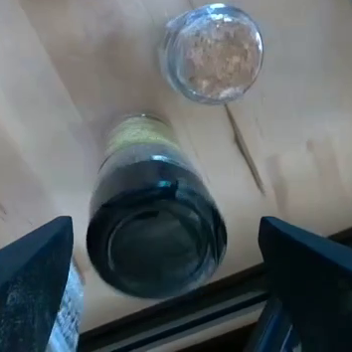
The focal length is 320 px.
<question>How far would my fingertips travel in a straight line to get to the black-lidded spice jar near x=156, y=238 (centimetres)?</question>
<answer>1.2 cm.</answer>
